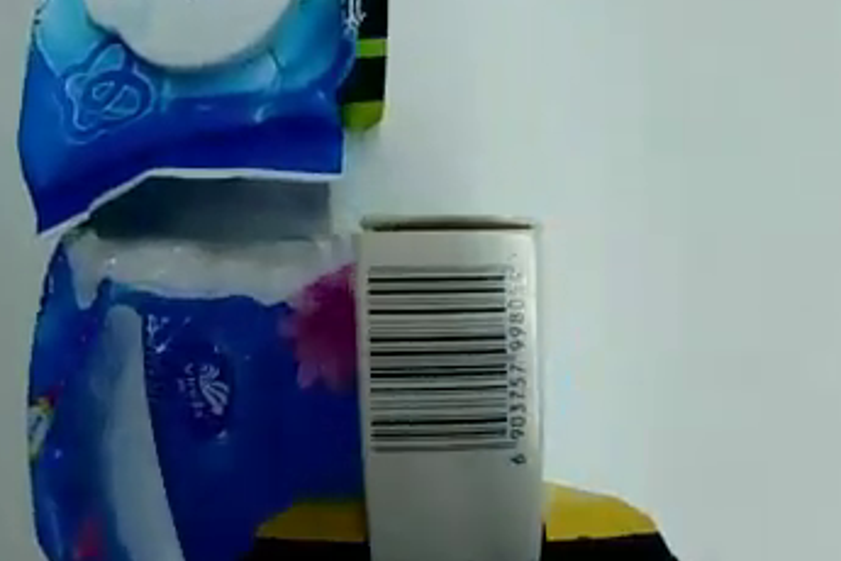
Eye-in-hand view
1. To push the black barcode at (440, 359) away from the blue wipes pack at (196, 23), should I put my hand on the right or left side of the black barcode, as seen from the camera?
left
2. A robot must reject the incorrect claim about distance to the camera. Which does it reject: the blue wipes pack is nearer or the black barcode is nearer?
the blue wipes pack is nearer
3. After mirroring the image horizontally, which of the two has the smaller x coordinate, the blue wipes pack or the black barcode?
the black barcode
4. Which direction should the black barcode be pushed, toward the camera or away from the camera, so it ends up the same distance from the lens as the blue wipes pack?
away from the camera
